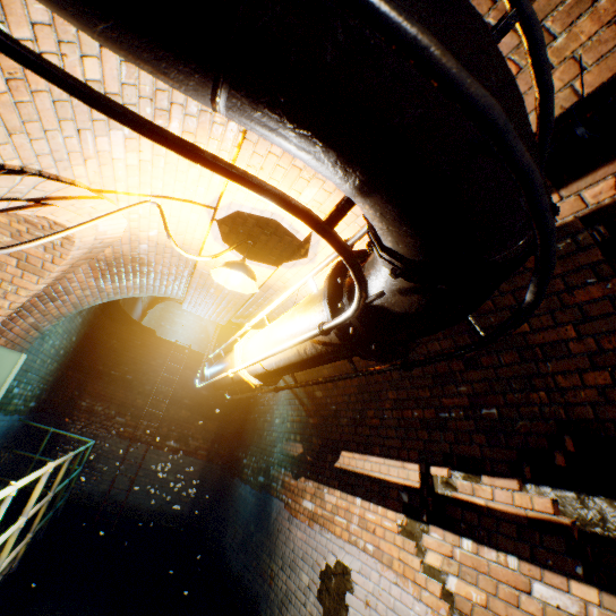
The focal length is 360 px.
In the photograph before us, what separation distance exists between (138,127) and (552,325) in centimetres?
242

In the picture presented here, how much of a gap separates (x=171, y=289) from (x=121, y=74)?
400 centimetres

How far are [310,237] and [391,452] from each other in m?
2.33

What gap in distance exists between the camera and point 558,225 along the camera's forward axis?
2010 mm

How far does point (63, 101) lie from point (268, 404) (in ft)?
24.4

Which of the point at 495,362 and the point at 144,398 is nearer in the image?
the point at 495,362

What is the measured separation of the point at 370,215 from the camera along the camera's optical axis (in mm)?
1030

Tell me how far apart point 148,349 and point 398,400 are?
26.9 ft

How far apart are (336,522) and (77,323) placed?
6663 mm

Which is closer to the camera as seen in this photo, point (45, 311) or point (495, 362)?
point (495, 362)

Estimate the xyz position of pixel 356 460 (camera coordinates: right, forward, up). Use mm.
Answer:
(555, 4358, -1778)

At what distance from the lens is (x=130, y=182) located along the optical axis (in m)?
2.92

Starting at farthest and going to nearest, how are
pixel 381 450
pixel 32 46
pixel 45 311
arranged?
pixel 45 311 → pixel 381 450 → pixel 32 46

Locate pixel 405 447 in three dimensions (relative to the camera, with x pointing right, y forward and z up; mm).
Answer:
(938, 3606, -1343)

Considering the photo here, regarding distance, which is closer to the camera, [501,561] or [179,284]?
[501,561]

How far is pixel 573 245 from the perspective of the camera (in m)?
2.01

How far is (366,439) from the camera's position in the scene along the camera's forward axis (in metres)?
4.22

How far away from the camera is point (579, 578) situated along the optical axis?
7.02 ft

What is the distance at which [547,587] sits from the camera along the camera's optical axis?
89.2 inches

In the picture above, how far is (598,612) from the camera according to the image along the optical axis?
2.02 metres

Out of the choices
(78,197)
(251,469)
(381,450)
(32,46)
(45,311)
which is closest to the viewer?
(32,46)

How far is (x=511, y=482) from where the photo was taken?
2.57 meters

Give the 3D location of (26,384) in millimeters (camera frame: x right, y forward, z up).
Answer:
(-5012, 6287, -1353)
